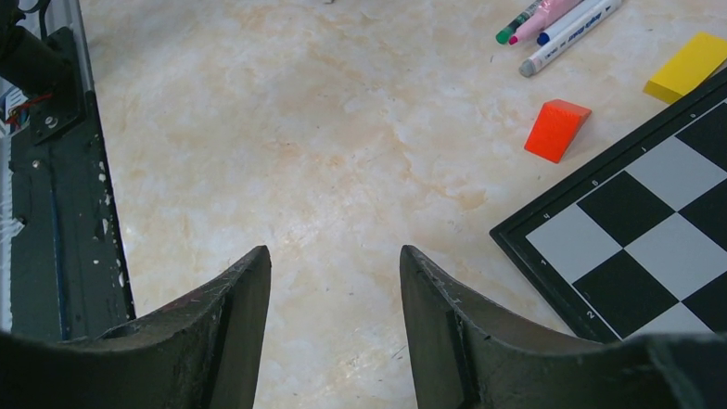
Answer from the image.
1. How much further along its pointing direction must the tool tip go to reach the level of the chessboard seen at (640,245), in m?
Around 0.042 m.
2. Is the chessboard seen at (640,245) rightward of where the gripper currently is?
Yes.
